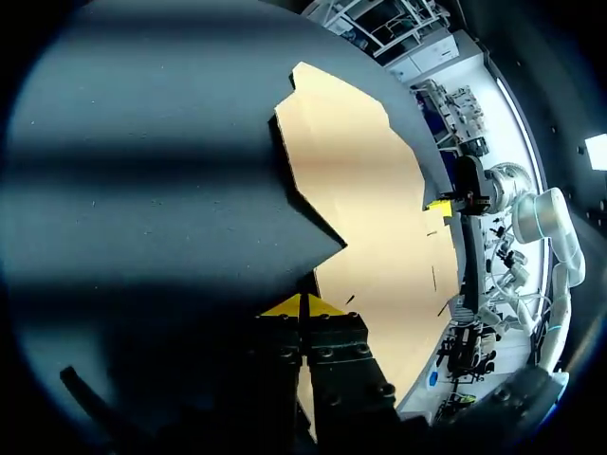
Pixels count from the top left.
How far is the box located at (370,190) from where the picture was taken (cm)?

It's roughly 17.7 centimeters from the lens.

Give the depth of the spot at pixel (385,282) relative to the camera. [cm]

Close to 16.5 centimeters.

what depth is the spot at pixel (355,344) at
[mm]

The spot at pixel (355,344) sits about 67 millimeters away.

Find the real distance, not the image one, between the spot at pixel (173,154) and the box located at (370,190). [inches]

Looks like 6.3 inches.

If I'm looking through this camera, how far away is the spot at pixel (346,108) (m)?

It's 0.189 meters away.

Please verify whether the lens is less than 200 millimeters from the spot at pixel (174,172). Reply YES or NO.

YES

